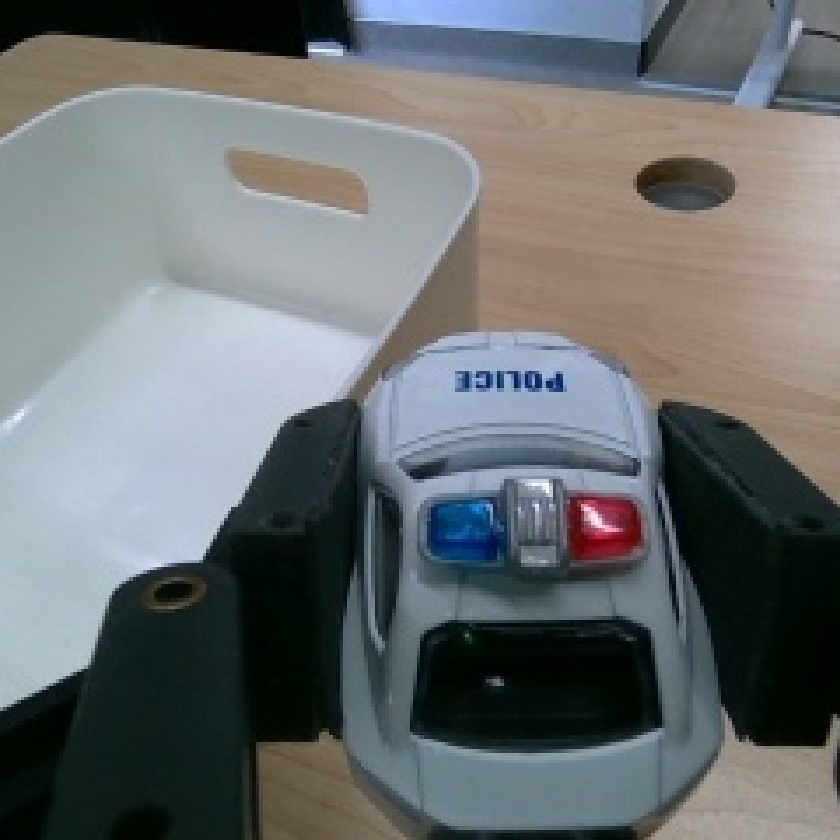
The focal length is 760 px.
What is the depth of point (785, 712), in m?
0.08
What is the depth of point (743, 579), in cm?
7.7
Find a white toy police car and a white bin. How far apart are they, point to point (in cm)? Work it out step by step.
White toy police car: at (533, 719), depth ≈ 7.4 cm
White bin: at (5, 390), depth ≈ 32.1 cm
Difference across the image ≈ 19.9 cm
Depth difference = 32.1 - 7.4 = 24.7 cm
Straight-line distance = √(difference across the image² + depth difference²) = √(19.9² + 24.7²) = 31.7 cm
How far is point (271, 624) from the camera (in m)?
0.07
